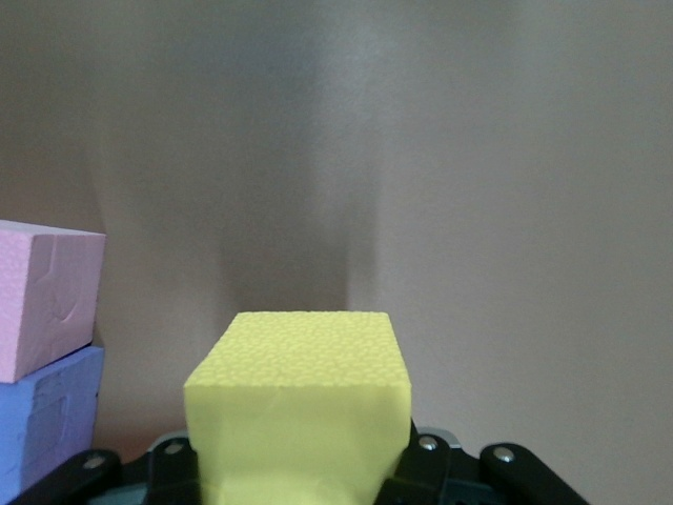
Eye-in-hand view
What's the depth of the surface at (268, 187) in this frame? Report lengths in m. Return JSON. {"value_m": 0.231}
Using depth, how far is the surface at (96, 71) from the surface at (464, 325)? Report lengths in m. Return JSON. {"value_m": 0.253}
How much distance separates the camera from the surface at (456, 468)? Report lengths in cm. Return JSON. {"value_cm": 10.9}
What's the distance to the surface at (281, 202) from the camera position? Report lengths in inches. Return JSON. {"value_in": 9.1}
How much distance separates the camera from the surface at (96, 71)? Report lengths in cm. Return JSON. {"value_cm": 22.1}
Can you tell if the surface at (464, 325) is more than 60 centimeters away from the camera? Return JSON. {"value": false}
